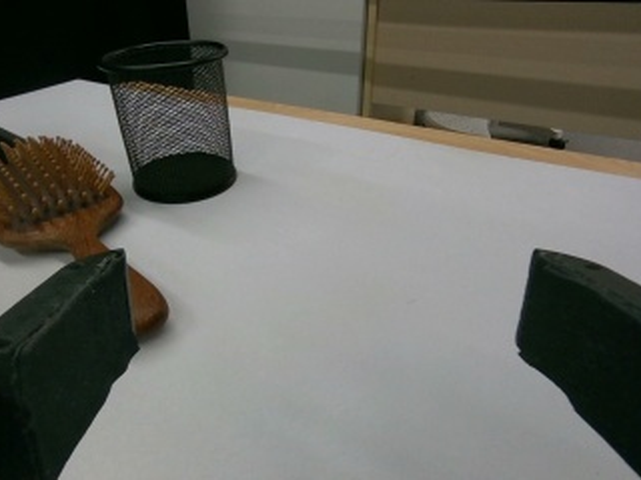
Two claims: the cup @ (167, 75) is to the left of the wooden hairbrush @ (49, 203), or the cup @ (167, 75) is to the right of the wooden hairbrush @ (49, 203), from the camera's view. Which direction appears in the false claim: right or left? left
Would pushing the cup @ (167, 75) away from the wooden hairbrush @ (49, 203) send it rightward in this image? yes
